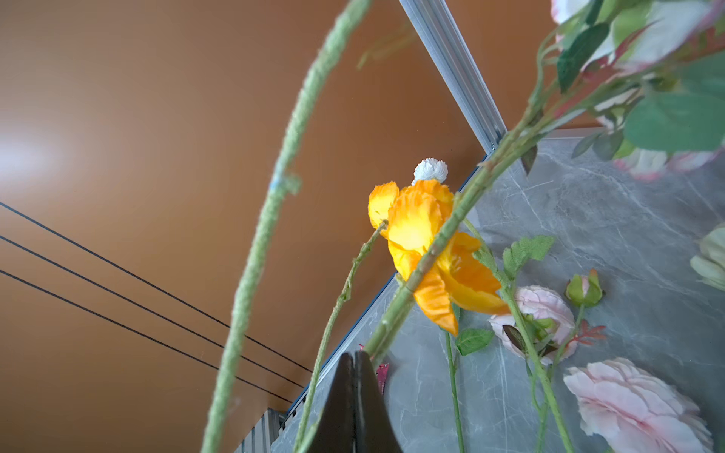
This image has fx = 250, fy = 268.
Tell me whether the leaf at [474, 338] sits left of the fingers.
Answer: Nope
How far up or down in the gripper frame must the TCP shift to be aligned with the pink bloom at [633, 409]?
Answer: Move 11.0 centimeters down.
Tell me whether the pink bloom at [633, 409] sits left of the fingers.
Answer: Nope
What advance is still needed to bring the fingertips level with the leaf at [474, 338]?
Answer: The leaf at [474, 338]: 14.8 centimeters.
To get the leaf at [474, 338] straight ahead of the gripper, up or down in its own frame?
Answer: It's down in the gripper's frame.
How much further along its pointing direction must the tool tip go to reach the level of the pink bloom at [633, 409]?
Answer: 4.2 centimeters in the pointing direction.
